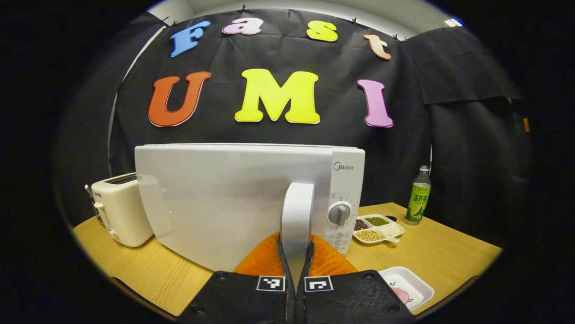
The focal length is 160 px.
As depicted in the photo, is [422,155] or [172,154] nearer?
[172,154]

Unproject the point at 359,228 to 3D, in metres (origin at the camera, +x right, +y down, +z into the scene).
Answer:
(0.190, 0.204, 0.367)

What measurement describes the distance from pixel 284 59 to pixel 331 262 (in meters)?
0.80

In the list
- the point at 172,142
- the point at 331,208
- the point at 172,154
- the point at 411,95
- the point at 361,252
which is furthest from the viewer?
the point at 411,95

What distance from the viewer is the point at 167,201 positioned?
14.1 cm

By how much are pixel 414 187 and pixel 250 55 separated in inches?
34.55

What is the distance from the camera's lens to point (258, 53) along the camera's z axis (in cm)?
58.7

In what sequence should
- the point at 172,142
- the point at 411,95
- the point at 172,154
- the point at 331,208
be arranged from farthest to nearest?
1. the point at 411,95
2. the point at 172,142
3. the point at 331,208
4. the point at 172,154

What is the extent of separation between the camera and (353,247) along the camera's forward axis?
0.30 metres

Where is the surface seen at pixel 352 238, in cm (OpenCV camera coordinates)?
(15.9, 21.9, 33.7)

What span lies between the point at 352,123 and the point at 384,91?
317 millimetres

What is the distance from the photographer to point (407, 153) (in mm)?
658

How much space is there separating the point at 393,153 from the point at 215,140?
0.79 meters

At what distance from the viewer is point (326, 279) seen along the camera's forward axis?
0.196ft

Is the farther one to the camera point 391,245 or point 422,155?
point 422,155

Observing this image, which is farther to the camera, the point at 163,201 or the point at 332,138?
the point at 332,138

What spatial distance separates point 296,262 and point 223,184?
3.82 inches

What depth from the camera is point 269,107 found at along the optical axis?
1.979ft

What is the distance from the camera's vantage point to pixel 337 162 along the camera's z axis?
22.1 centimetres

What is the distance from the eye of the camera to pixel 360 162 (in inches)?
8.76

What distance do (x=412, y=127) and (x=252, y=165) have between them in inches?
35.46

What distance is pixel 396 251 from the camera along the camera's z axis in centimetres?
24.7

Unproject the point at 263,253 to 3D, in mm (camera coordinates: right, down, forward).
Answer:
(-18, 73, 96)
